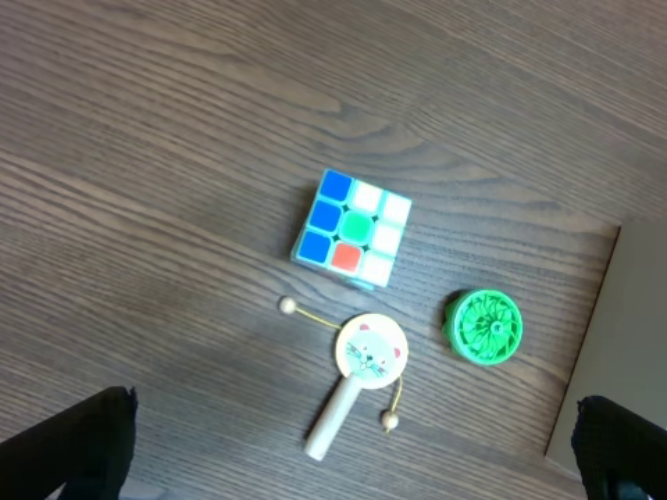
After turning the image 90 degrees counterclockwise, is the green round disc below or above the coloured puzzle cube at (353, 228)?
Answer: Above.
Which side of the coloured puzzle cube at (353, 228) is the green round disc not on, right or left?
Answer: Left.
